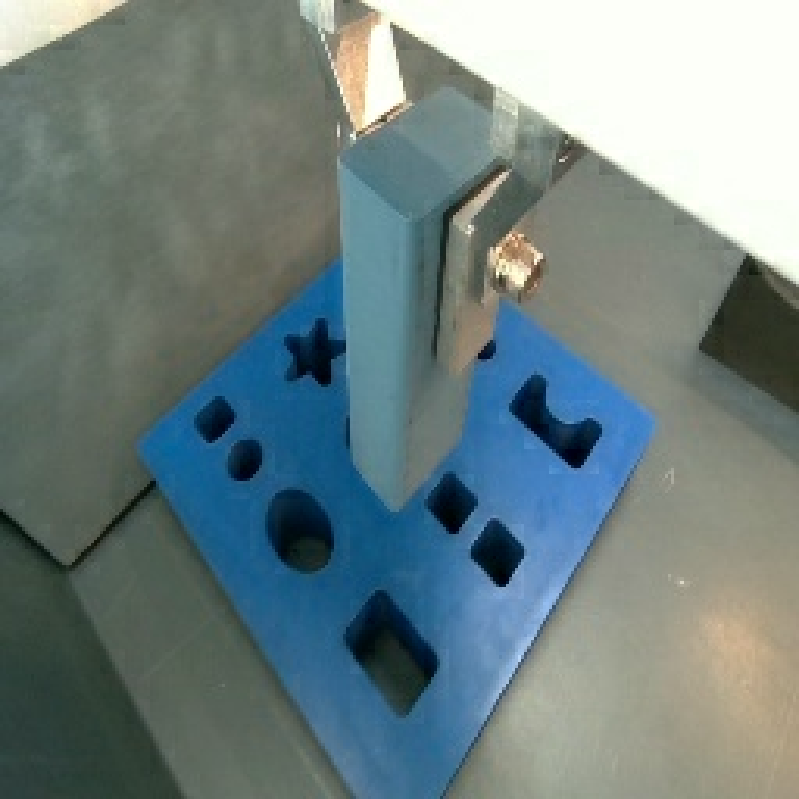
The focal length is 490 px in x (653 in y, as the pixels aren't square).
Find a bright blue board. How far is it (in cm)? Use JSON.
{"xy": [529, 488], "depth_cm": 27.9}
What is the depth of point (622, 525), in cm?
31.9
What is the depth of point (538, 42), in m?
0.07
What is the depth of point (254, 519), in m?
0.28
